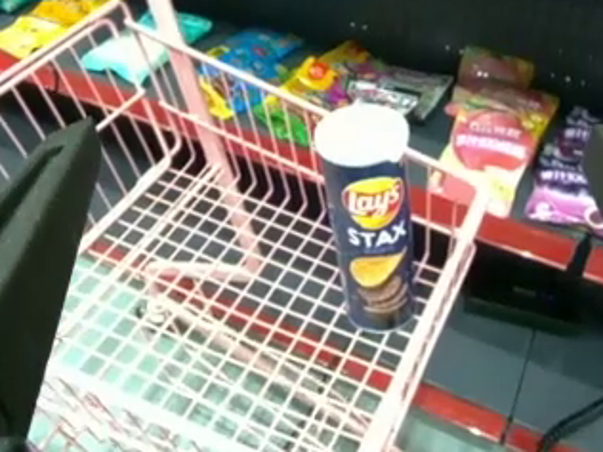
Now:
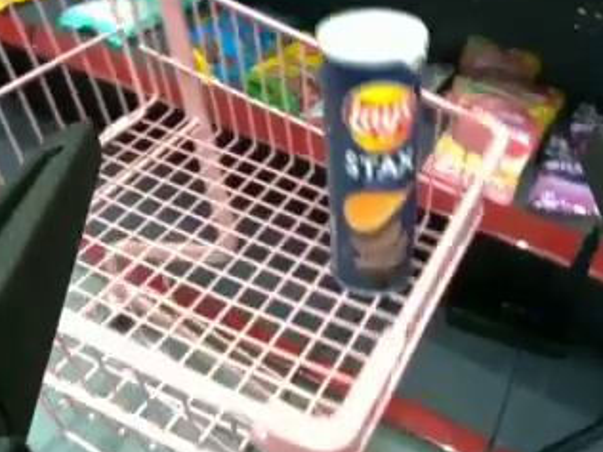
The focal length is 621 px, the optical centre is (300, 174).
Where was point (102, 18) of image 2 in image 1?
[115, 60]
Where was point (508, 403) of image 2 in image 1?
[524, 381]
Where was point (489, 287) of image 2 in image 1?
[500, 272]
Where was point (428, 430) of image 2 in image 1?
[451, 413]
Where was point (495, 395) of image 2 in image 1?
[512, 375]
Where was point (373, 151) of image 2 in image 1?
[370, 228]
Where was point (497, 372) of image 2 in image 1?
[512, 354]
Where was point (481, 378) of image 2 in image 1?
[498, 361]
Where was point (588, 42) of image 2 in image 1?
[578, 49]
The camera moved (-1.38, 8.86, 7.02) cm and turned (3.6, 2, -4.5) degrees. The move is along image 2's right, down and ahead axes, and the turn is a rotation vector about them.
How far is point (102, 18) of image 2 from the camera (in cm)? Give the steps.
In image 1: (115, 60)
Lens distortion: small
With the camera's turn undone = (115, 60) rotated by (-3.6, -2, 4.5) degrees = (101, 84)
Disparity in y = 84 - 18 = 66 px
Pixels from centre = 84 - 174 = -90 px
Depth = (focal length · move down - pixels from centre · move ahead) / disparity = (621 · 8.86 - (-90) · 7.02) / 66 = (5502.06 - (-631.8)) / 66 = 6133.86 / 66 = 92.9 cm
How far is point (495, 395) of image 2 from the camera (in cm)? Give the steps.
In image 1: (512, 375)
Lens distortion: small
With the camera's turn undone = (512, 375) rotated by (-3.6, -2, 4.5) degrees = (475, 432)
Disparity in y = 432 - 395 = 37 px
Pixels from centre = 432 - 174 = 258 px
Depth = (focal length · move down - pixels from centre · move ahead) / disparity = (621 · 8.86 - 258 · 7.02) / 37 = (5502.06 - 1811.16) / 37 = 3690.9 / 37 = 99.8 cm
